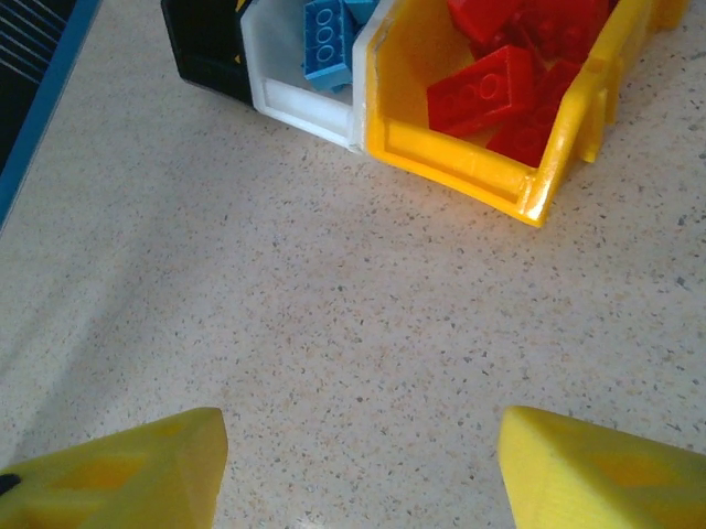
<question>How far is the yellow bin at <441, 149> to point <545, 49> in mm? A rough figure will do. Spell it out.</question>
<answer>ninety-five millimetres</answer>
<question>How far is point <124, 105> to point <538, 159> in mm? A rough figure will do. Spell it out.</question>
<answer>four hundred eighty millimetres</answer>
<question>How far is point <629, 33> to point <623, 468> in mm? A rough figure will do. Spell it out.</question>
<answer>one hundred eighty-six millimetres</answer>
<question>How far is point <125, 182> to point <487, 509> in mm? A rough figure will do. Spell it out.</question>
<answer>four hundred forty-eight millimetres</answer>
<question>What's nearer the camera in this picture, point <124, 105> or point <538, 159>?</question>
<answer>point <538, 159></answer>
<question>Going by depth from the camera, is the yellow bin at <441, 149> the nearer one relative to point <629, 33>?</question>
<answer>no</answer>
